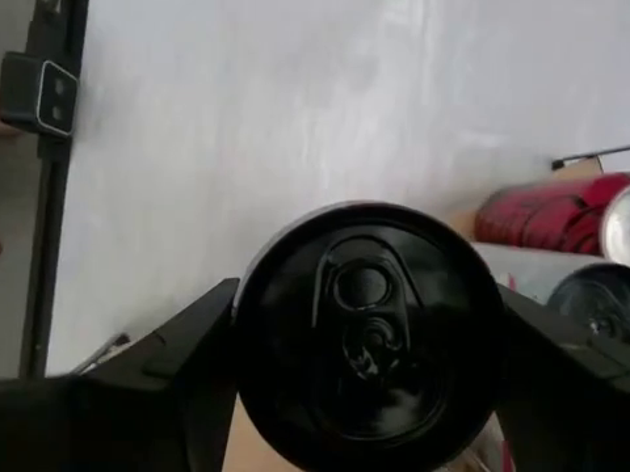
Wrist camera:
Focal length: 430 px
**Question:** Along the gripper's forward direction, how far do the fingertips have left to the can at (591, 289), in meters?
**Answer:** 0.06 m

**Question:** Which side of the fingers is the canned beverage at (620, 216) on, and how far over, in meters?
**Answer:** Right by 0.14 m

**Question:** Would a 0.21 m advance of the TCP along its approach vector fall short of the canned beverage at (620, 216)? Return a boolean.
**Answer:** False

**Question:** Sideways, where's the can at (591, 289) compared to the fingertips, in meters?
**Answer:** Right by 0.10 m

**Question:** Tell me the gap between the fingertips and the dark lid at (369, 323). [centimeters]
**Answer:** 2 cm

